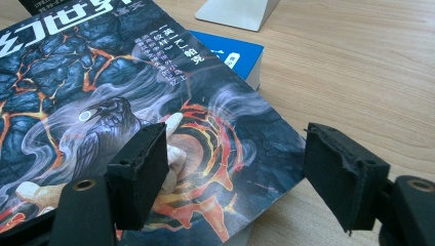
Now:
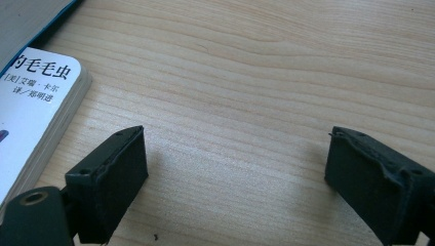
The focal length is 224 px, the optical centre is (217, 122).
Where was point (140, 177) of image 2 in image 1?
on the gripper
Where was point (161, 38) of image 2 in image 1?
hidden
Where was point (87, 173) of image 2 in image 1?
on the gripper
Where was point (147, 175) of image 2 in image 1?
on the gripper
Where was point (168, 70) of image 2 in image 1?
hidden
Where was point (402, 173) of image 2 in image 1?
on the gripper
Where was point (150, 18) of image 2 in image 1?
[308, 116]
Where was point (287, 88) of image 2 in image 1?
out of view
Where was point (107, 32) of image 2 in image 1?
hidden
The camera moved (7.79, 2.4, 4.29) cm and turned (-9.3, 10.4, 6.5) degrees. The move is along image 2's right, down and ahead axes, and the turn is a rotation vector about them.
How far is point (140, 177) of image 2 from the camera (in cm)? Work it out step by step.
In image 1: it moves with the camera, so can't triangulate
Depth ~ 8.2 cm
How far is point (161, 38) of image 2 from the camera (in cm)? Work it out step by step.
In image 1: hidden, so can't triangulate
Depth ~ 13.1 cm
